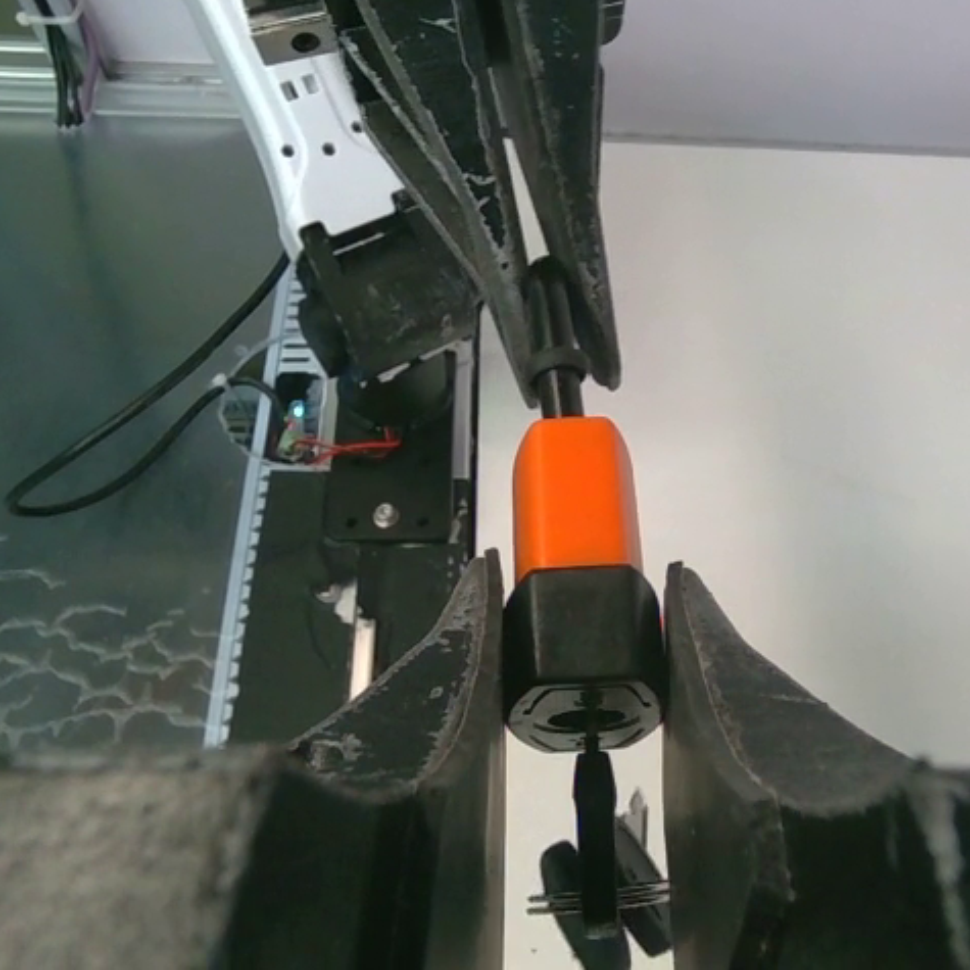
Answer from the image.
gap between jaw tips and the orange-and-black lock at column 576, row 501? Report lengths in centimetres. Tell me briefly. 2.9 cm away.
